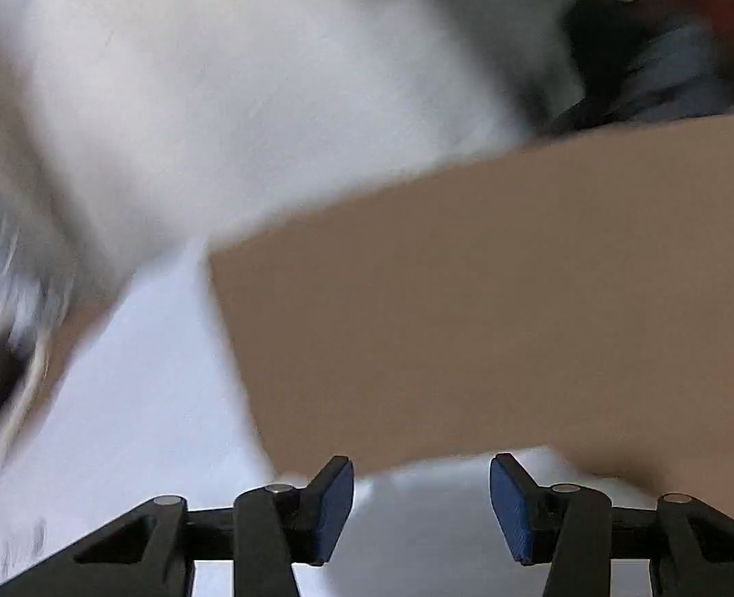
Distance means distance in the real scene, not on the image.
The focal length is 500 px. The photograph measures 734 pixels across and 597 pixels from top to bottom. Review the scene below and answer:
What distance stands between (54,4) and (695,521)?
1.008m

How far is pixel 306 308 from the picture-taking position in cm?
33.2

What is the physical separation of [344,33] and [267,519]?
0.629 meters

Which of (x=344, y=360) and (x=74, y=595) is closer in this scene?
(x=74, y=595)

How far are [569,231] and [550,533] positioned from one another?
0.189m

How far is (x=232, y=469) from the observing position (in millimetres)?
265

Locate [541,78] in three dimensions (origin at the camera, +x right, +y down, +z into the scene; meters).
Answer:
(0.260, -0.348, 0.711)

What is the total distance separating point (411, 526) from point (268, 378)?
0.480 feet

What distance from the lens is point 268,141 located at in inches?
27.31

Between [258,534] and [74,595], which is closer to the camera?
[74,595]

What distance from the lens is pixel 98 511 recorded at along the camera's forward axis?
0.315 meters

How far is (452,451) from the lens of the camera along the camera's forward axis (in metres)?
0.201

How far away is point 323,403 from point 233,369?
0.321 feet

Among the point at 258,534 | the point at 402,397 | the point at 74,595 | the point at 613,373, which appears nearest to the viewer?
the point at 74,595

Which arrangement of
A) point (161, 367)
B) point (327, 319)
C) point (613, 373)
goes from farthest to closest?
point (161, 367), point (327, 319), point (613, 373)

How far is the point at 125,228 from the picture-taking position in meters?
0.941

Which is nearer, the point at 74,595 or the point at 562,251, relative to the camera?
the point at 74,595

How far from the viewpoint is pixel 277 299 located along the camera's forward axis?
0.361 meters

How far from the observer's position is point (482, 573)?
0.496 ft

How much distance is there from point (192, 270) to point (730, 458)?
1.559ft

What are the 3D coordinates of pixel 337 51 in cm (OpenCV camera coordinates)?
(-4.3, -31.6, 60.4)

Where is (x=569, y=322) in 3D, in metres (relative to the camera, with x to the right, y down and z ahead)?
(0.088, 0.009, 0.213)

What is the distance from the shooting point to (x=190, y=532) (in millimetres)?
88
